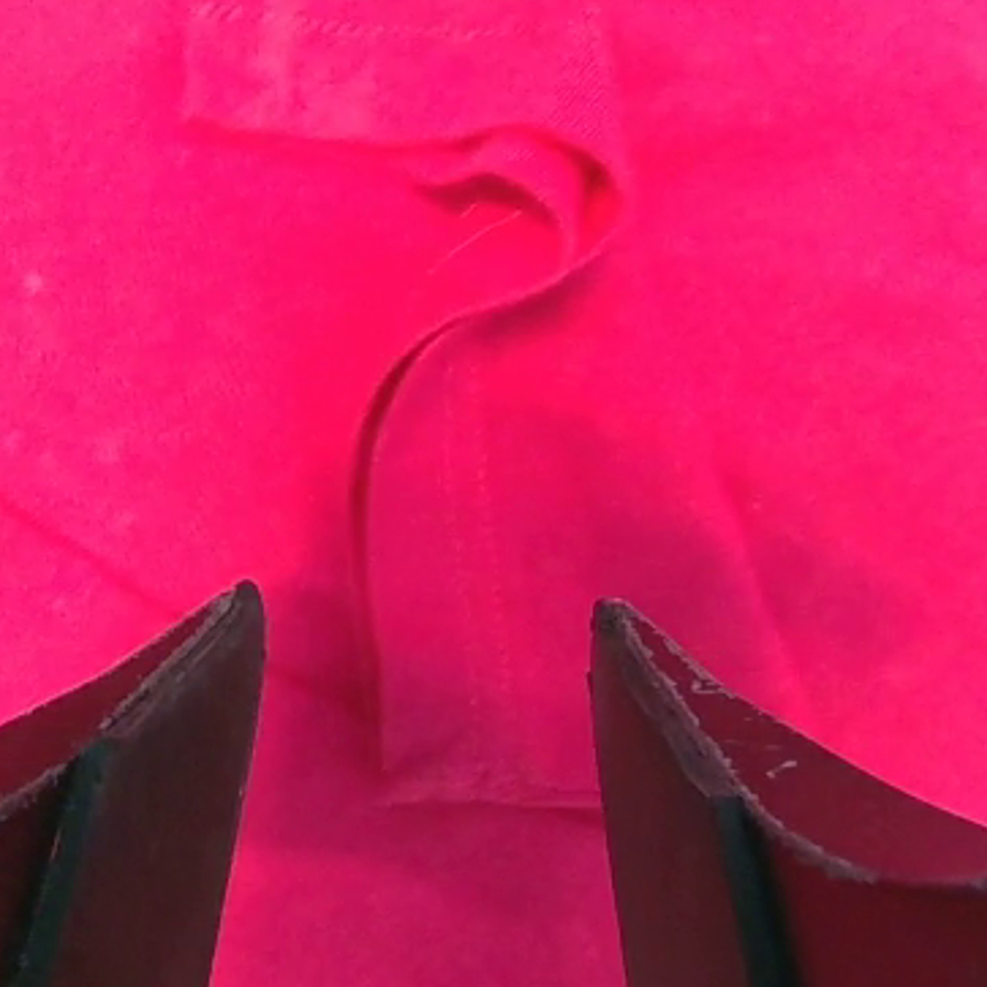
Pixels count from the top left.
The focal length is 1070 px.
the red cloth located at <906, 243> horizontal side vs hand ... right
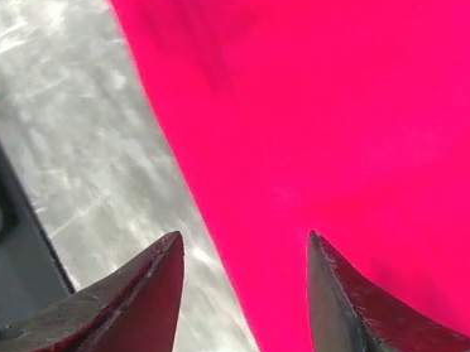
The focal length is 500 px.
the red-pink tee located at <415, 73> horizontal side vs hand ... right
